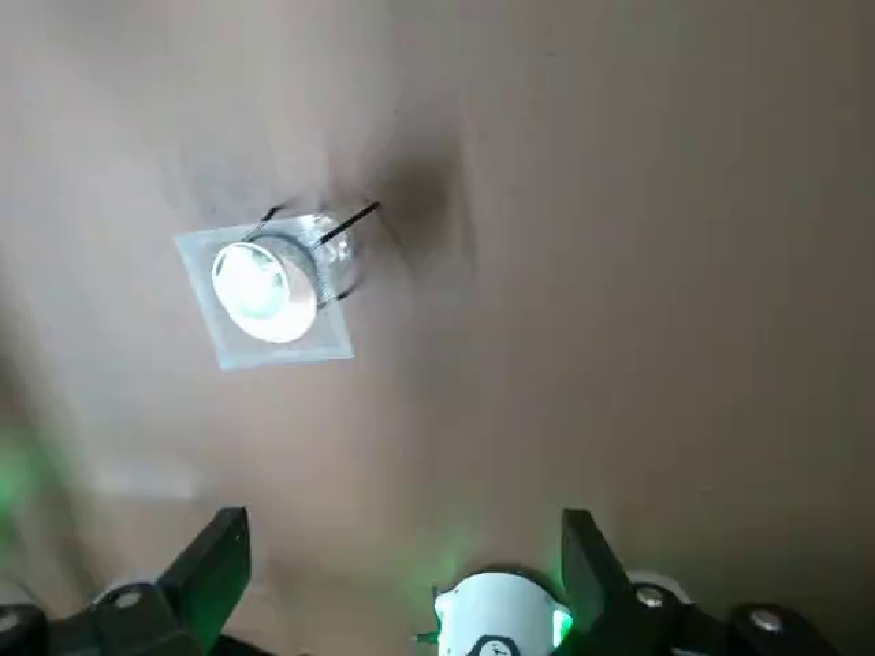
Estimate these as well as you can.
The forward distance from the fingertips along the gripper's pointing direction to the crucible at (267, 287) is 0.29 m.
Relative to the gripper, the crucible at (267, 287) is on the left.
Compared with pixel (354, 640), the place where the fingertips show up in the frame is higher.
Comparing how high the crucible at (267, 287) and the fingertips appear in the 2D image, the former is higher.
